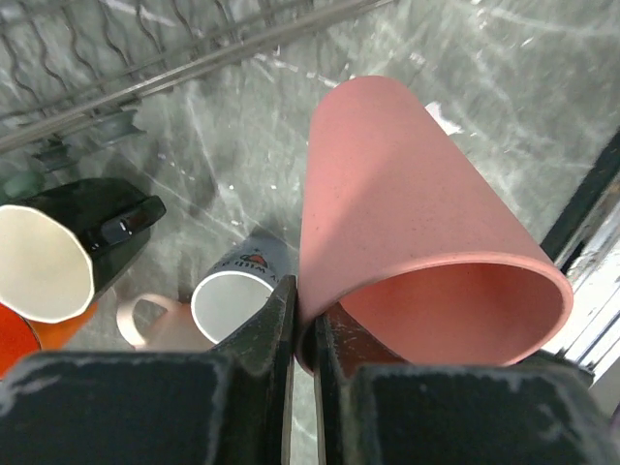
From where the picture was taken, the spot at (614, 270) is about 315 millimetres away.
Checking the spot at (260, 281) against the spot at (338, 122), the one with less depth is the spot at (338, 122).
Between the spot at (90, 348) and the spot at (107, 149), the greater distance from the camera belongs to the spot at (90, 348).
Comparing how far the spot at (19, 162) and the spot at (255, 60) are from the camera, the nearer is the spot at (255, 60).
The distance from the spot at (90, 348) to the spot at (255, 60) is 350 millimetres.
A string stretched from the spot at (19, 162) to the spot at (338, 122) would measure 325 millimetres.
